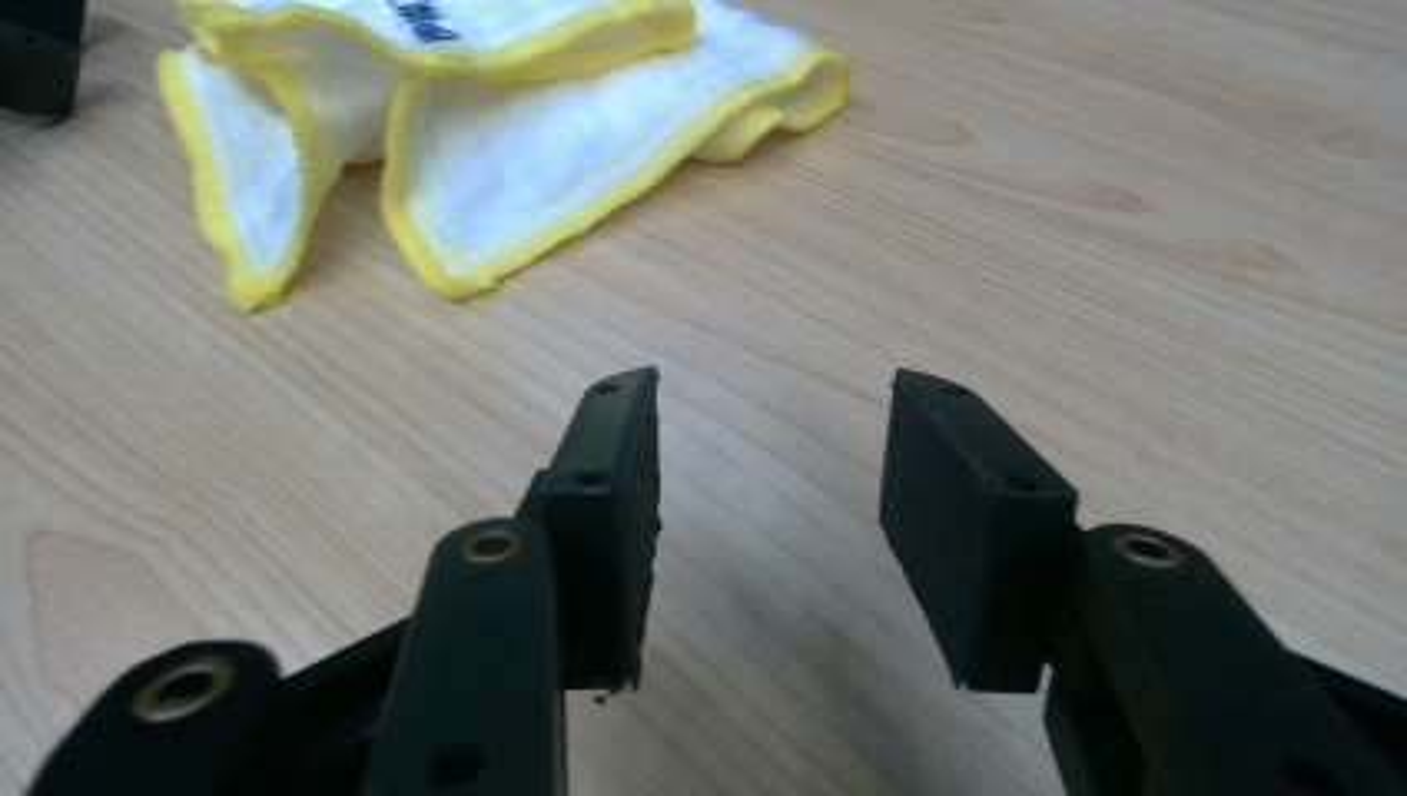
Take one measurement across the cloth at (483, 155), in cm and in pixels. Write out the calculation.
Actual size ≈ 15.4 cm
Edges: (187, 155), (744, 155)
Apparent size = 744 − 187 = 557 px
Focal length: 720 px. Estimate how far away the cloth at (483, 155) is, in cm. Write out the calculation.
Depth = focal length × actual size / apparent size = 720 × 15.4 / 557 = 19.9 cm
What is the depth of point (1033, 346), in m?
0.166
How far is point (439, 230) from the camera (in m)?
0.182
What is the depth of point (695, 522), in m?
0.144
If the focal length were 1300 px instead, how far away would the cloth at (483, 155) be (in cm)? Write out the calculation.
Depth = focal length × actual size / apparent size = 1300 × 15.4 / 557 = 35.9 cm
